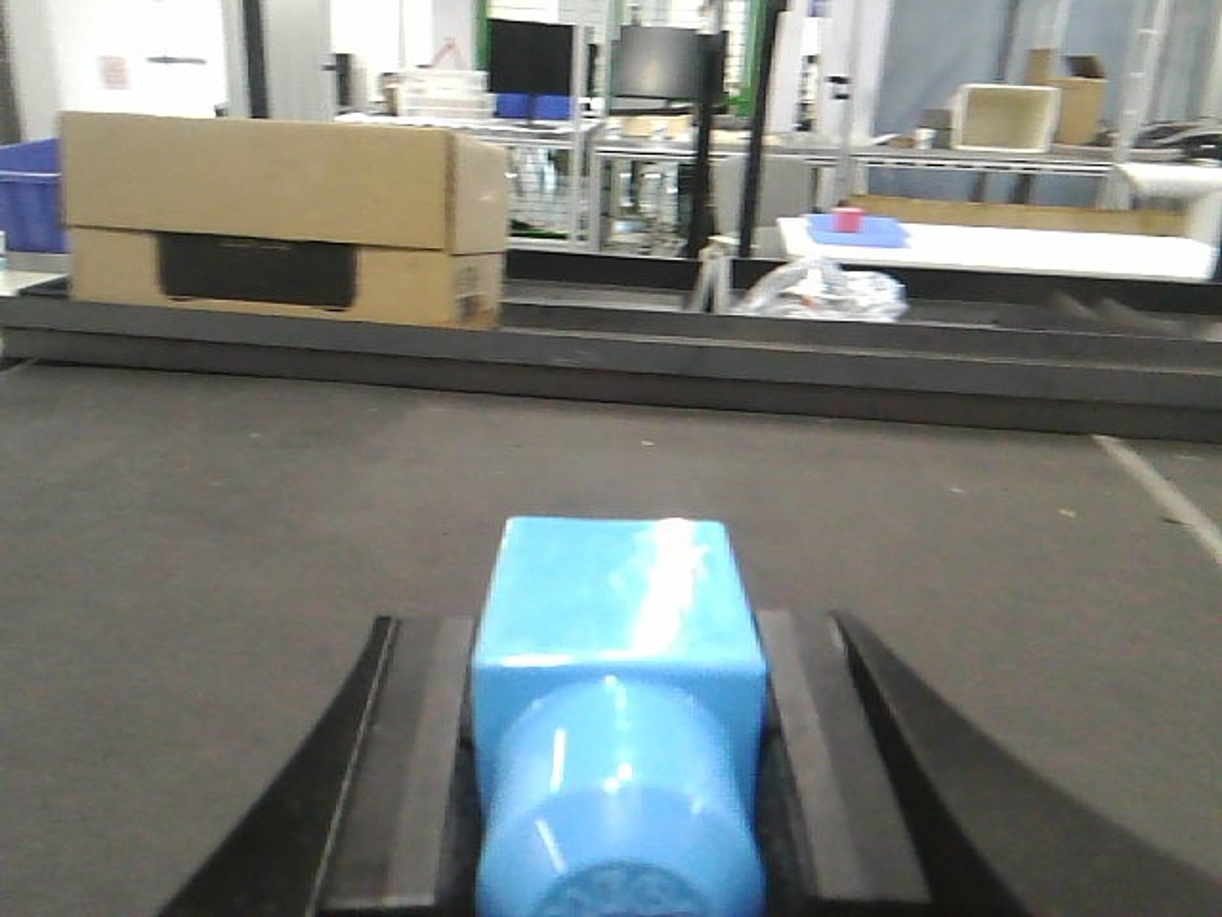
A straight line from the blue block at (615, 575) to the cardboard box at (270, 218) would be 105.9 cm long.
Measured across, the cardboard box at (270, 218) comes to 21.7 cm.
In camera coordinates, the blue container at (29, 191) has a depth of 168.7 cm.
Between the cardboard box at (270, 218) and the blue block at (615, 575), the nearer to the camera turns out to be the blue block.
